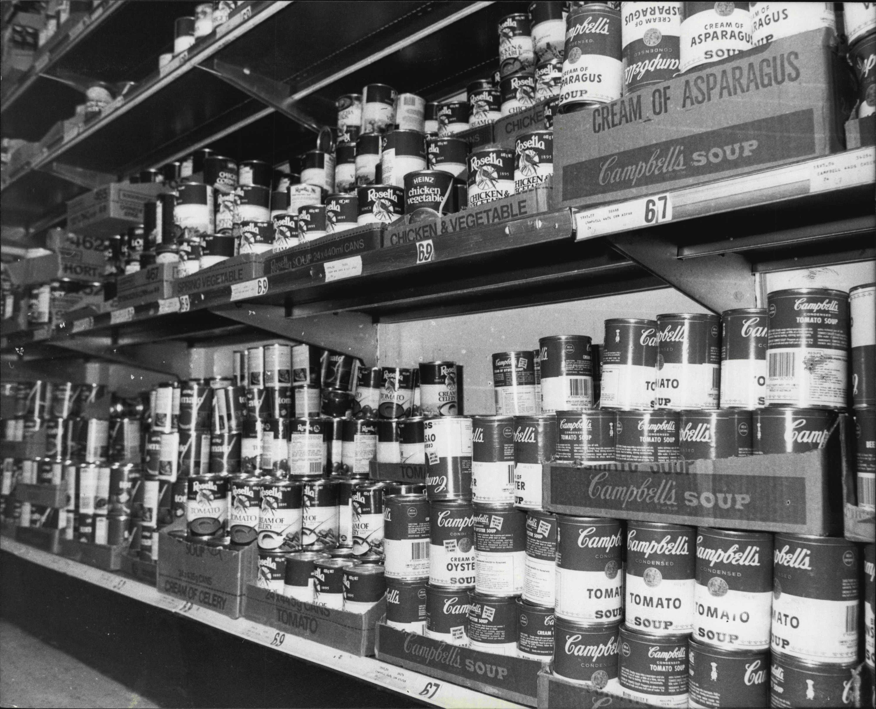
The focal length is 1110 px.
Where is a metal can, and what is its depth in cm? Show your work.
Pixel: (815, 599)
Endpoints: (811, 536), (820, 662)
Span in the image = sqrt((820 - 811)**2 + (662 - 536)**2) = 126 px
Actual span ~ 10.7 cm
Depth = focal length * actual span / span in the image = 1110 * 10.7 / 126 = 94.3 cm
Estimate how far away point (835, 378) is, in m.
0.985
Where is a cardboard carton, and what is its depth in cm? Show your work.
Pixel: (713, 491)
Endpoints: (542, 493), (839, 488)
Span in the image = sqrt((839 - 542)**2 + (493 - 488)**2) = 297 px
Actual span ~ 26.6 cm
Depth = focal length * actual span / span in the image = 1110 * 26.6 / 297 = 99.4 cm
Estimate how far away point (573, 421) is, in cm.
112.2
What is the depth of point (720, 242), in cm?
124.4
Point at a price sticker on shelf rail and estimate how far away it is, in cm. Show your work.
Pixel: (623, 216)
Endpoints: (575, 228), (671, 205)
Span in the image = sqrt((671 - 575)**2 + (228 - 205)**2) = 99 px
Actual span ~ 9.6 cm
Depth = focal length * actual span / span in the image = 1110 * 9.6 / 99 = 107.6 cm
